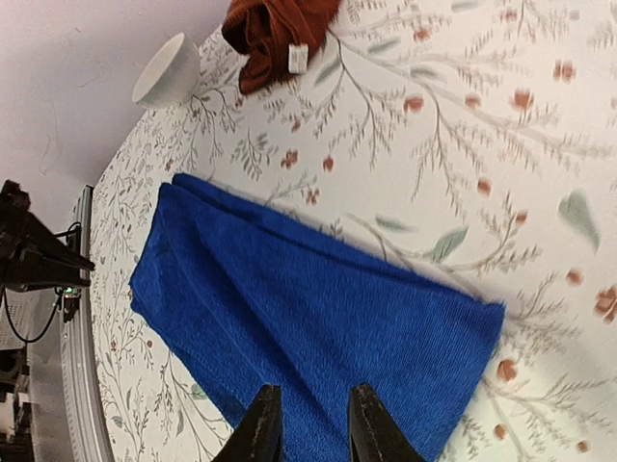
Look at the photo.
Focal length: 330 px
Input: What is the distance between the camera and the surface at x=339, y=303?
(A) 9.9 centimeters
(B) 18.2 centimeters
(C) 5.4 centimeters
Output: (B)
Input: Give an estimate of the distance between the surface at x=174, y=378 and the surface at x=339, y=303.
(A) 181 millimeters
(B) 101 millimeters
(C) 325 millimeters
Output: (A)
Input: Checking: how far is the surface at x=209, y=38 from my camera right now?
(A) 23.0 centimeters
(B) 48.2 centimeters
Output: (B)
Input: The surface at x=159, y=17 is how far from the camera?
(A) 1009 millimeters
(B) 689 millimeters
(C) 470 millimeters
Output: (C)
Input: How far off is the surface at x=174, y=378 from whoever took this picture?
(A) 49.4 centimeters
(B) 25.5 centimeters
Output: (B)
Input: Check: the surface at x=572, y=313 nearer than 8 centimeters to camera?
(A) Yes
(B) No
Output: (B)
